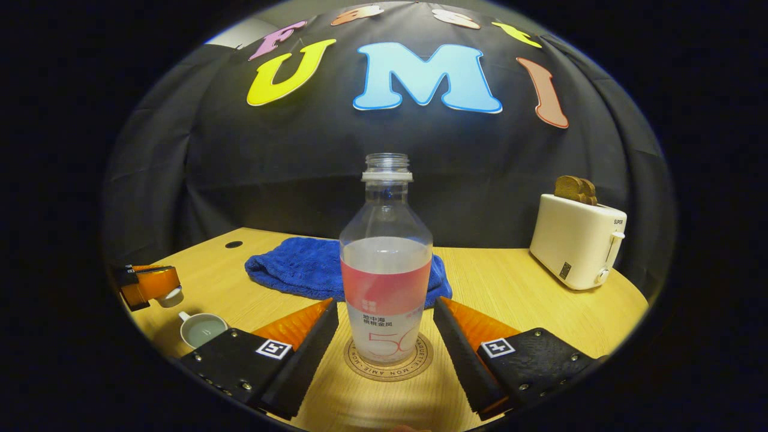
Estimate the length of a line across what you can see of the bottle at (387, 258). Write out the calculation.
True size ≈ 5.2 cm
Endpoints: (341, 258), (431, 258)
Size in pixels = 431 − 341 = 90 px
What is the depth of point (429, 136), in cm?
37.2
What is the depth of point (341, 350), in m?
0.155
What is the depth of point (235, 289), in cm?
24.5
